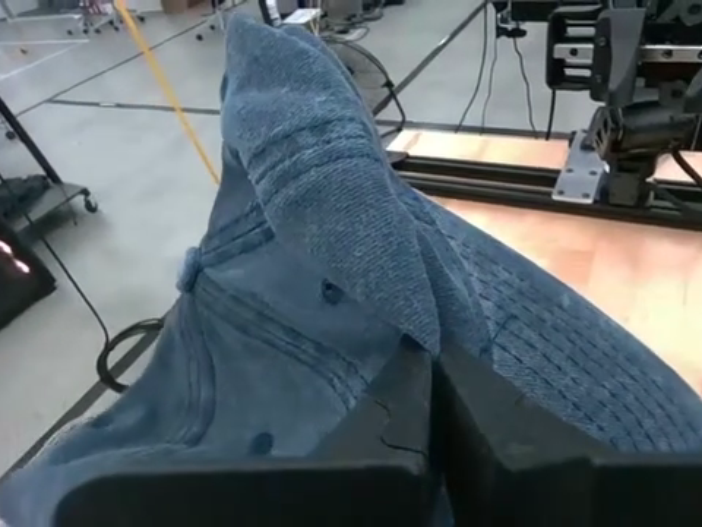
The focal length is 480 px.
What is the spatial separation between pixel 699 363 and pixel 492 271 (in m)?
0.412

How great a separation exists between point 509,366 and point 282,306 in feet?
0.194

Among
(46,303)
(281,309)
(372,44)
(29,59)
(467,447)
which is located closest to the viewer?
(467,447)

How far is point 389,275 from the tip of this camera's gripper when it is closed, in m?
0.021

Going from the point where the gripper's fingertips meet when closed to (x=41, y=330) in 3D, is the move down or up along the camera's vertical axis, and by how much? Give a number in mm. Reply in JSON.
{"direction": "down", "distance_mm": 262}

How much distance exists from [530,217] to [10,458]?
70.84 inches

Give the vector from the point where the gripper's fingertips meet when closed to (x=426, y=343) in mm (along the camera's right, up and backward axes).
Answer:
(-1, 4, 14)

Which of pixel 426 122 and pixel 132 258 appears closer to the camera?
pixel 132 258

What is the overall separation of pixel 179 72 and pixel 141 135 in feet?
3.806

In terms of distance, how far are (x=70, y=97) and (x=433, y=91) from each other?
3431 mm

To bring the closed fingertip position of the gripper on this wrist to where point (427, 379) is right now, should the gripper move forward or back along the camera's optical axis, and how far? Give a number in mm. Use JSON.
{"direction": "back", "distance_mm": 27}

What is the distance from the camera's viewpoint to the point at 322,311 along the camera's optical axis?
0.118 metres

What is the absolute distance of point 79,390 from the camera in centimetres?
174.8

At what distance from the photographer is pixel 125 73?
4717 millimetres

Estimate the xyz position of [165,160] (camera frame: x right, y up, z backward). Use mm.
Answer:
(-1163, 650, -3060)

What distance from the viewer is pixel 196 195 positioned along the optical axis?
2.658m

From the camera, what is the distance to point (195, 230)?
239.0cm

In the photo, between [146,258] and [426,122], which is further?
[426,122]

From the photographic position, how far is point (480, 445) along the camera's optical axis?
0.064 meters

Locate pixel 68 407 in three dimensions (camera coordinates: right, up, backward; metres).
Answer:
(-0.989, -0.506, -1.700)

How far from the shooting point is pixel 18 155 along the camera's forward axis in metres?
3.288

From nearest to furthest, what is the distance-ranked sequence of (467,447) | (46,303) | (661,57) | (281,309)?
(467,447) → (281,309) → (661,57) → (46,303)

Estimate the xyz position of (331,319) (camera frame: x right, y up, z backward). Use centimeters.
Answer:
(-0.5, -1.4, -11.7)

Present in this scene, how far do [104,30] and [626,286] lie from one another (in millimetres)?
7004

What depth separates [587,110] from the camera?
2460mm

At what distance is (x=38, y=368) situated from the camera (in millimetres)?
1883

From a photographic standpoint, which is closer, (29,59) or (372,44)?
(372,44)
